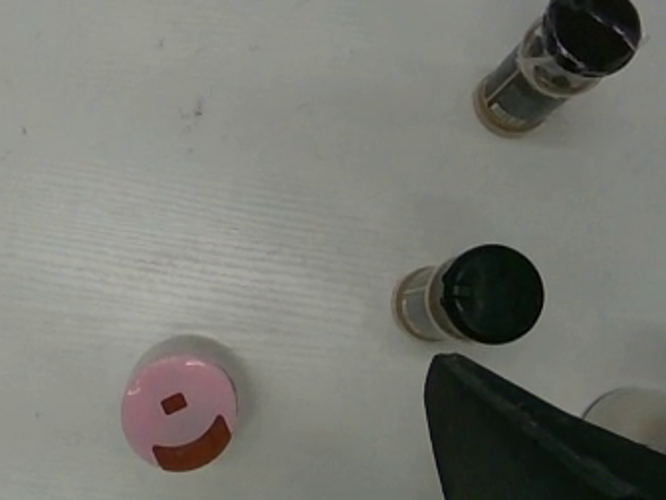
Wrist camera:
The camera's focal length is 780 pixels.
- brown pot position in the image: No brown pot in this image.
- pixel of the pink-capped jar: x=179, y=405
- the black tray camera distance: Not visible.
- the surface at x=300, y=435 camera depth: 40.8 cm.
